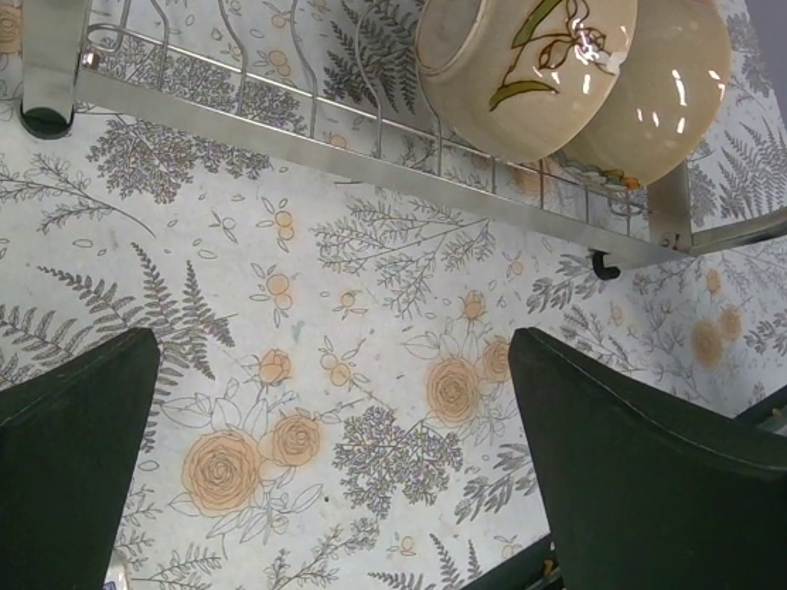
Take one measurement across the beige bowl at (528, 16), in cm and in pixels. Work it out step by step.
Physical size: about 9.9 cm
Opposite edges: (420, 18), (616, 69)
Size in the image = sqrt((616 - 420)^2 + (69 - 18)^2) = 203 px
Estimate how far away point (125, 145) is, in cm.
30.4
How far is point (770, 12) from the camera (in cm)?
64.3
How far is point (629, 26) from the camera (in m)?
0.272
